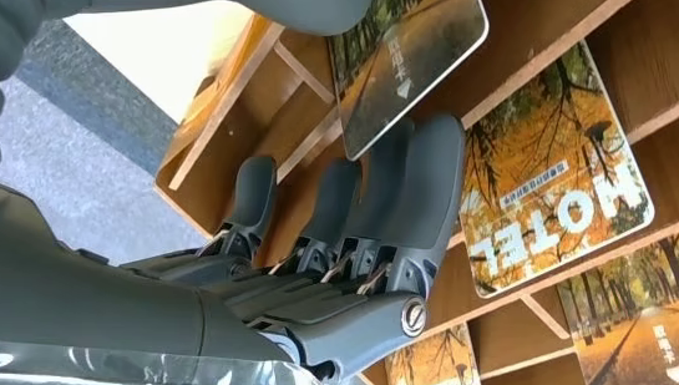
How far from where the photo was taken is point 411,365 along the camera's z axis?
0.739 feet

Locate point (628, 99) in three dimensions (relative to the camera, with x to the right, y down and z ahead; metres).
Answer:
(0.068, -0.022, 0.125)

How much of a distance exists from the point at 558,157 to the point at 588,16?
3.7 cm

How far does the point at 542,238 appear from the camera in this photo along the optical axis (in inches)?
5.33

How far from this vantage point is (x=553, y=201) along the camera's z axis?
5.27 inches

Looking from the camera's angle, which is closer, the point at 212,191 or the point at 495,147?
the point at 495,147

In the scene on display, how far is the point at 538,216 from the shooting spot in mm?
137

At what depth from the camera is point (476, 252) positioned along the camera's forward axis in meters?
0.153

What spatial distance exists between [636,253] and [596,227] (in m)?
0.044

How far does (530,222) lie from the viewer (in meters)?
0.139

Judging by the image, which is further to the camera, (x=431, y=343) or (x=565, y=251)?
(x=431, y=343)

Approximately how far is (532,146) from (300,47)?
0.233 ft

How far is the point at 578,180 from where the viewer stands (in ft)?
0.422

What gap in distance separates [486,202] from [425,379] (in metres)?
0.097

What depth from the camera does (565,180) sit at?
0.132 metres

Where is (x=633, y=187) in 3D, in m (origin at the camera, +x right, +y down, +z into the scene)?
(0.064, -0.001, 0.116)
